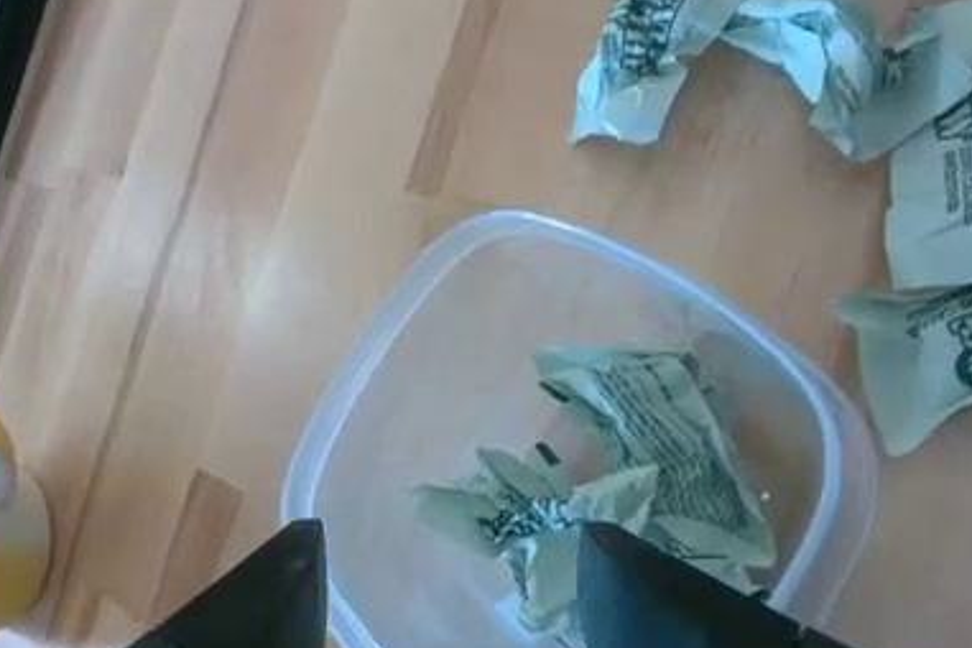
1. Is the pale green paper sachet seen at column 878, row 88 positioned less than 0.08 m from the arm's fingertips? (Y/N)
N
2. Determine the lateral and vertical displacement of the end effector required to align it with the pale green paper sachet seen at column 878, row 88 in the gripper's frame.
right 0.082 m; up 0.060 m
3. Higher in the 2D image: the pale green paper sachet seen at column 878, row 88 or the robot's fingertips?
the pale green paper sachet seen at column 878, row 88
